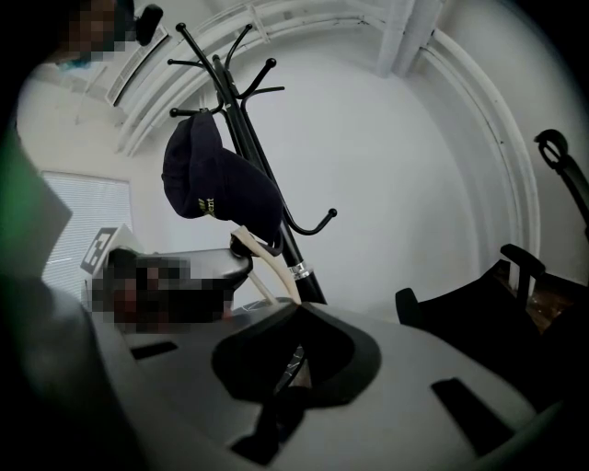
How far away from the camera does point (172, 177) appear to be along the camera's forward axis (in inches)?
6.07

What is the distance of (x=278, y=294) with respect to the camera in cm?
86.0

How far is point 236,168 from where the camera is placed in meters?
0.157

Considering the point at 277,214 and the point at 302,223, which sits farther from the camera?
the point at 302,223

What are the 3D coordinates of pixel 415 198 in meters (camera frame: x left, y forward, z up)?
(-0.730, 0.696, 0.215)

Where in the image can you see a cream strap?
[278, 265]

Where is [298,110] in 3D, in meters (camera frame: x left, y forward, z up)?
(-0.006, 0.778, 0.845)

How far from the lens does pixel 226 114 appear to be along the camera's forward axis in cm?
21.4

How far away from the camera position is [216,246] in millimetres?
935

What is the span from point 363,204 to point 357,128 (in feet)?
1.656

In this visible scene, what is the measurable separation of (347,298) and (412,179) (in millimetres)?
862

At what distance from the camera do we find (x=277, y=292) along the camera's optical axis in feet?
2.828

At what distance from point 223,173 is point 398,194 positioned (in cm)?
91.5

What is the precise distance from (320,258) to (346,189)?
442 mm

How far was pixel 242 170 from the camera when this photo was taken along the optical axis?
0.523ft

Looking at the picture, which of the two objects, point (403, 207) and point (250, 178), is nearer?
point (250, 178)

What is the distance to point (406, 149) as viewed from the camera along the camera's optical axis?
2.218 feet

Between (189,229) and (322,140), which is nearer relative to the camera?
(322,140)
